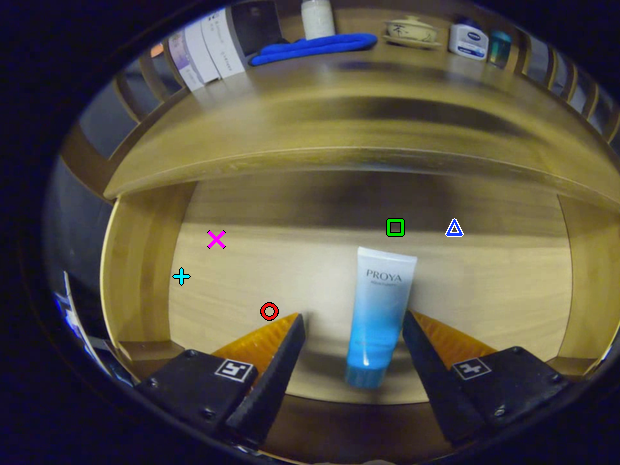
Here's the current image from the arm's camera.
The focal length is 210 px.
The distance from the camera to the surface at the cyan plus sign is 21.1 cm.
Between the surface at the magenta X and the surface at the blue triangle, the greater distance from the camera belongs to the surface at the magenta X.
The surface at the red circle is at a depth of 17.1 cm.
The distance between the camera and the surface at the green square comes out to 17.0 cm.
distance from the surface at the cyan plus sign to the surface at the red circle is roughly 12.9 cm
